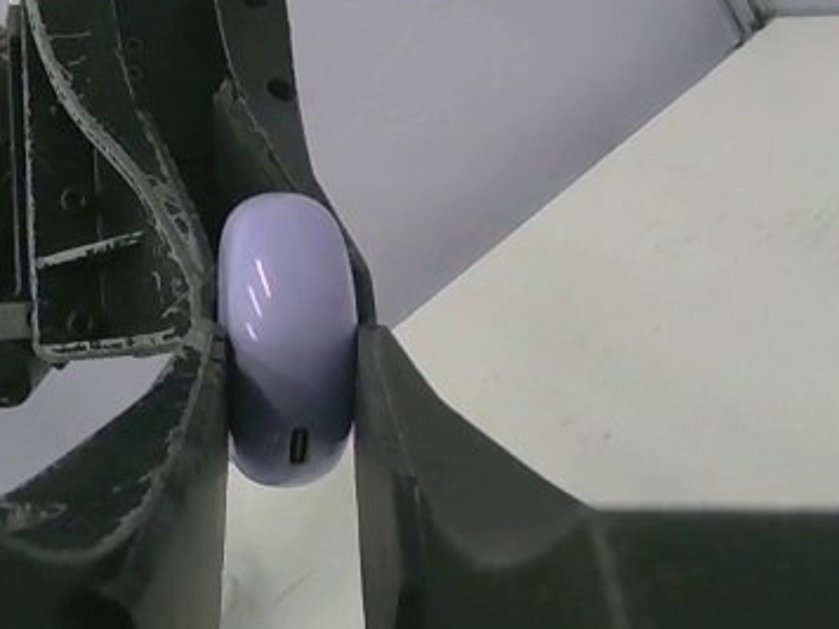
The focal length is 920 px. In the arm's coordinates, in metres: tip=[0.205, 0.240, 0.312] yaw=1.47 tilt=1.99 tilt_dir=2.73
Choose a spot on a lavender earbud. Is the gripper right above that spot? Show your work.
Lavender earbud: pixel (288, 312)
Where the gripper would land: (296, 343)
Gap right in the image: about 0.005 m
Gap up in the image: about -0.009 m, ignoring height (the point only appears above the landing spot because of the viewpoint)
Image right, in the arm's axes = (cos(yaw), sin(yaw)) = (cos(1.47), sin(1.47)) = (0.101, 0.995)
Image up, in the arm's axes = (-sin(yaw), cos(yaw)) = (-0.995, 0.101)
Move = gap right * image right + gap up * image up = 0.005 * (0.101, 0.995) + (-0.009) * (-0.995, 0.101) = (0.009, 0.004) m
Goal = tip + move = (0.205, 0.240) + (0.009, 0.004) = (0.214, 0.244) m
Distance to move = sqrt(0.009^2 + 0.004^2) = 0.010 m
Lined up (within 0.02 m)? 0.010 < 0.02, so yes
